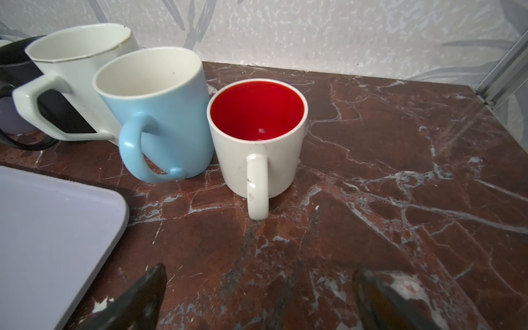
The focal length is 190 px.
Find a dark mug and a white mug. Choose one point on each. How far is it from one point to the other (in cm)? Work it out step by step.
Dark mug: pixel (54, 110), depth ≈ 21.5 cm
White mug: pixel (257, 110), depth ≈ 19.8 cm
Difference across the image ≈ 23.7 cm
Depth difference = 21.5 - 19.8 = 1.7 cm
Distance = √(difference across the image² + depth difference²) = √(23.7² + 1.7²) = 23.8 cm
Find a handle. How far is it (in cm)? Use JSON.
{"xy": [39, 87], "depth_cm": 14.4}
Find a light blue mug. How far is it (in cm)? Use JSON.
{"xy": [151, 85], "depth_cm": 18.7}
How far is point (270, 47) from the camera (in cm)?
39.2
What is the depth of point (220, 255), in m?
0.16
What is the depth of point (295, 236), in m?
0.17
